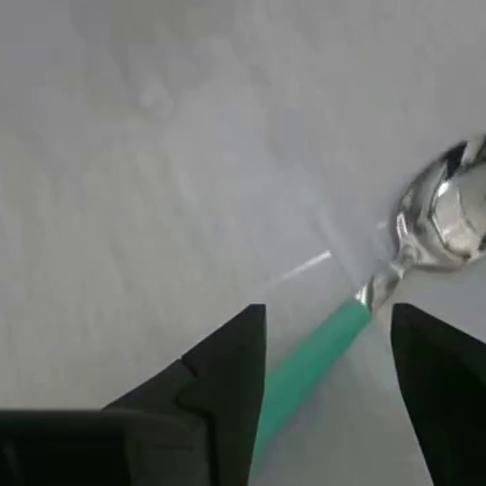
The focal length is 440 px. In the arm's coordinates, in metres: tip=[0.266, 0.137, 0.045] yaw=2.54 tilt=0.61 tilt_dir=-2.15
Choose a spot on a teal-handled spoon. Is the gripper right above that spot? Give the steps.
Teal-handled spoon: pixel (450, 223)
Where the gripper would land: (317, 329)
Error right in the picture ≈ 0.055 m
Error up in the picture ≈ 0.042 m
Picture right, in the arm's axes = (cos(yaw), sin(yaw)) = (cos(2.54), sin(2.54)) = (-0.824, 0.566)
Picture up, in the arm's axes = (-sin(yaw), cos(yaw)) = (-0.566, -0.824)
Move = error right × picture right + error up × picture up = 0.055 × (-0.824, 0.566) + 0.042 × (-0.566, -0.824) = (-0.069, -0.003) m
Goal = tip + move = (0.266, 0.137) + (-0.069, -0.003) = (0.197, 0.134) m
Length of the move = √((-0.069)² + (-0.003)²) = 0.069 m
Lined up (within 0.02 m)? 0.069 ≥ 0.02, so no
